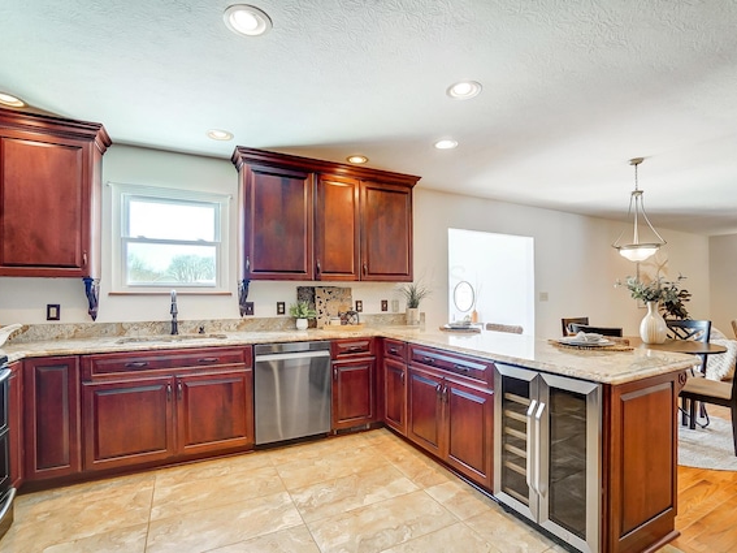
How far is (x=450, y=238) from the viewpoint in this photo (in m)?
5.34

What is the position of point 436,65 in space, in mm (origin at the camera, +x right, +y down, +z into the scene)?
(359, -1107, 2061)

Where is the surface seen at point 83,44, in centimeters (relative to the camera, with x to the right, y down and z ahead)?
(-137, -112, 195)

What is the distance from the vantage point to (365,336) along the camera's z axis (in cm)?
347

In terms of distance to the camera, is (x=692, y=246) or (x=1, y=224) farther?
(x=692, y=246)

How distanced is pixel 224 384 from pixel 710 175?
4868mm

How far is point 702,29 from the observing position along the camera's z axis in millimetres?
1700

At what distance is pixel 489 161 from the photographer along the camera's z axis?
3.56 meters

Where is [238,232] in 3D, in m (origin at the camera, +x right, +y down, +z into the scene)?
(-1.14, -0.39, 3.53)

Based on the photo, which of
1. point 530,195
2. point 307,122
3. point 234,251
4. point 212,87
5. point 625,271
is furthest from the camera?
point 625,271

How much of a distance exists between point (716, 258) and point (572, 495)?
8.59m

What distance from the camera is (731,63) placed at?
6.38 ft

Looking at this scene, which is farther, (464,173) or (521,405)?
(464,173)

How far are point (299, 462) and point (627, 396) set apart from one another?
7.27 feet

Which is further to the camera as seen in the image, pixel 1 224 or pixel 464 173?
pixel 464 173

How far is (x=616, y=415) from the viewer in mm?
1692

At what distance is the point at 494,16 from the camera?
5.49 feet

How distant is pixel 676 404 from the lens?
1979 mm

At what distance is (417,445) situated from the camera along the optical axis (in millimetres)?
3095

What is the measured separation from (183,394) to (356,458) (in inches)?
52.8

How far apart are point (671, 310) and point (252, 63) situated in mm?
6232

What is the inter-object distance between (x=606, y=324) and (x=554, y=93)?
5199mm

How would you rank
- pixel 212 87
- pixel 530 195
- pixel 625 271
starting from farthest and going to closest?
pixel 625 271, pixel 530 195, pixel 212 87
